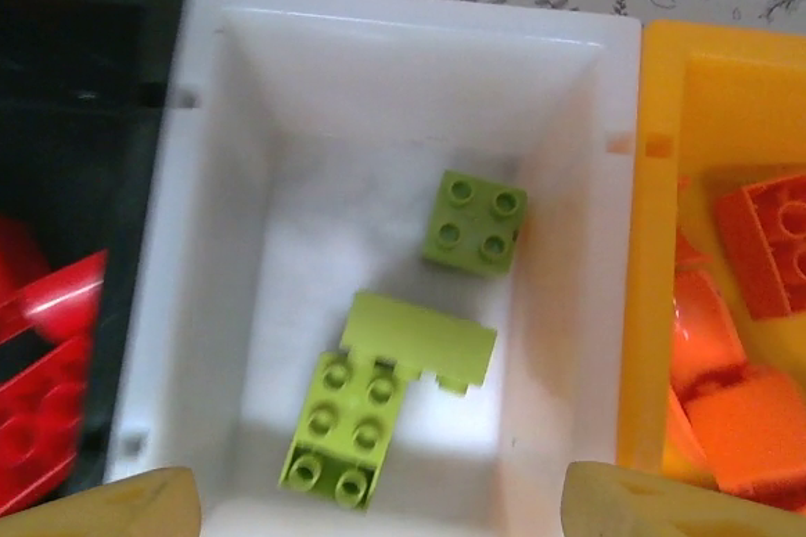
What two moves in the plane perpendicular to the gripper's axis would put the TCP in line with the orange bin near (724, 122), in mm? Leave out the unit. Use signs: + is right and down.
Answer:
[109, -47]
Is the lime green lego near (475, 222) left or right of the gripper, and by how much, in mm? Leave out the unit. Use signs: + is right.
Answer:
35
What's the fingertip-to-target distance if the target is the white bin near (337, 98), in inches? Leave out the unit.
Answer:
5
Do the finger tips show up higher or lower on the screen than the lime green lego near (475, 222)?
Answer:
lower
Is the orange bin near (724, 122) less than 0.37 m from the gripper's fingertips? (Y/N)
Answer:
Y
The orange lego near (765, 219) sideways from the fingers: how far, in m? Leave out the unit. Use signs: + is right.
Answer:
0.14
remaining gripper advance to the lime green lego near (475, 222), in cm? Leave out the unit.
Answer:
11
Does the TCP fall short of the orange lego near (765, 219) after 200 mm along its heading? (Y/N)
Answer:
N
